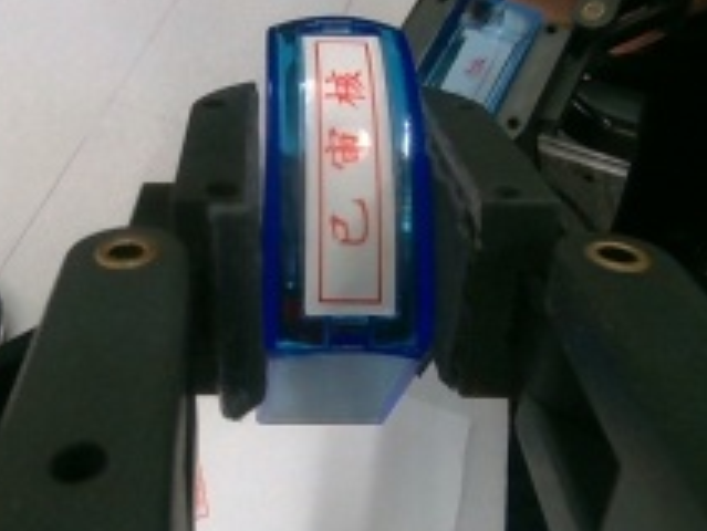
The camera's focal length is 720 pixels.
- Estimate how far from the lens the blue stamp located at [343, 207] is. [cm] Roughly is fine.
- 10 centimetres
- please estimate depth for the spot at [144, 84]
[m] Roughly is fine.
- 0.34 metres
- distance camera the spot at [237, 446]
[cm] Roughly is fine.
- 25 centimetres
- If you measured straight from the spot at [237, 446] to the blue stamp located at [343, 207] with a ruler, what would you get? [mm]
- 169 millimetres
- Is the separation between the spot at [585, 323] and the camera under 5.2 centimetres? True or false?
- False
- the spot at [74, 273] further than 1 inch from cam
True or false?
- True
